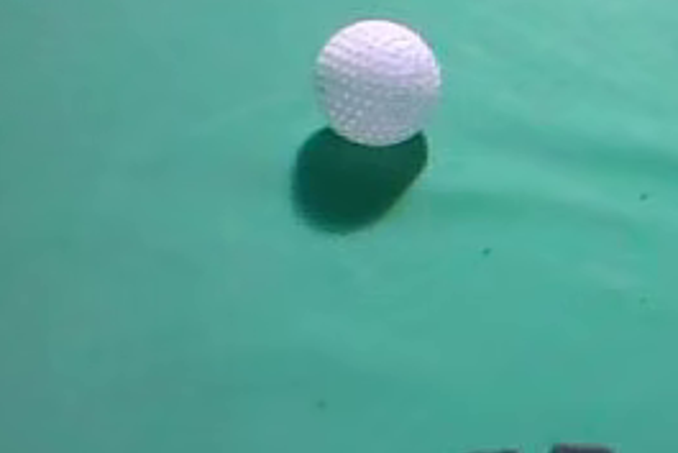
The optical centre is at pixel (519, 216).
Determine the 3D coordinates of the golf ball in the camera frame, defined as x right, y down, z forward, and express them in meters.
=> -0.044, -0.043, 0.380
